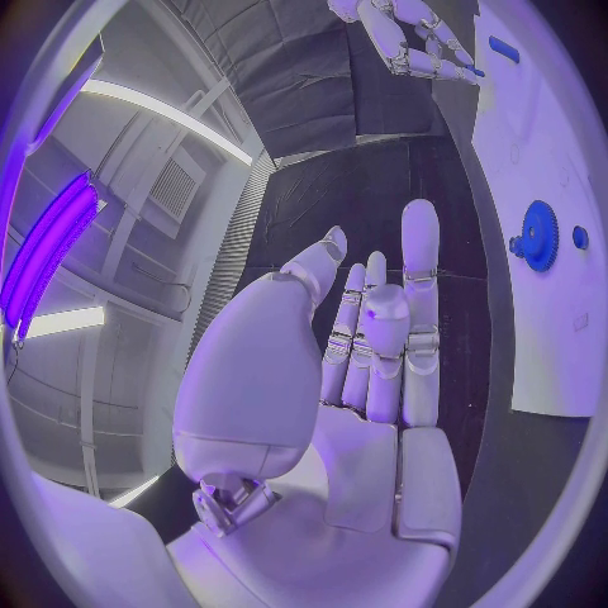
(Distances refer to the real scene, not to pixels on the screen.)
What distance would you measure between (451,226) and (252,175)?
6.004 ft

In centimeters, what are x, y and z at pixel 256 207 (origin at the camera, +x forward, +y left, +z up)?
(136.1, 44.2, 69.6)

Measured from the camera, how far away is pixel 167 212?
1368 mm

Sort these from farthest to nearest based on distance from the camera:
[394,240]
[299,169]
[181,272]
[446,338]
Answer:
[181,272] → [299,169] → [394,240] → [446,338]

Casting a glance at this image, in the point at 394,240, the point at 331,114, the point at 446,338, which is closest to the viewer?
the point at 446,338

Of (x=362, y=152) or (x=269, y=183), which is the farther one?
(x=269, y=183)

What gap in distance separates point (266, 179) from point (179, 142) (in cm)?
99.6

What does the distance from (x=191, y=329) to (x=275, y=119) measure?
1.553 metres

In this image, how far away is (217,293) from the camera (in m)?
1.257

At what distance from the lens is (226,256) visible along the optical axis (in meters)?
1.342

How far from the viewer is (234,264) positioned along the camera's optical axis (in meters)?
1.253

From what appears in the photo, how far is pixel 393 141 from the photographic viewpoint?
0.967m

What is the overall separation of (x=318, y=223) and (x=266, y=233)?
1.274ft

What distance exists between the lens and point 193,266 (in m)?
1.491

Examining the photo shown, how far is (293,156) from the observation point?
1339mm

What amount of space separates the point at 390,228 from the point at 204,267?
1541 millimetres

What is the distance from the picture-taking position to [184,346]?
1.272 meters

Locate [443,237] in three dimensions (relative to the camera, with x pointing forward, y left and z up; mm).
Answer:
(681, -694, 282)

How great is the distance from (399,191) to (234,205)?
1.493m

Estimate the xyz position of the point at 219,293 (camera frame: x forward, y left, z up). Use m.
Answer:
(1.240, 0.686, 0.086)

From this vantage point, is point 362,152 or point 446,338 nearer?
point 446,338

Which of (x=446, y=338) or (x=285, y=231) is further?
(x=285, y=231)

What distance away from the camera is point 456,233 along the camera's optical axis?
655 millimetres
